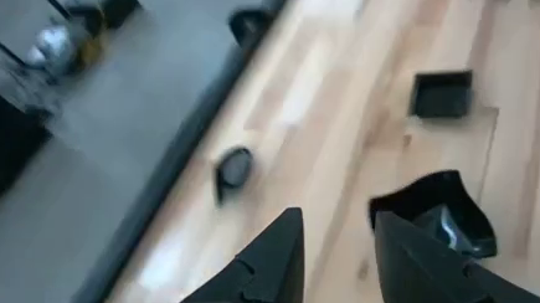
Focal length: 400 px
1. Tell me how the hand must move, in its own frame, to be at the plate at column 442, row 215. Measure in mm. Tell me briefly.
Move 104 mm right, 106 mm down and 206 mm forward.
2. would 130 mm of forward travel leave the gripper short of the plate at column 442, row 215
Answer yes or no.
yes
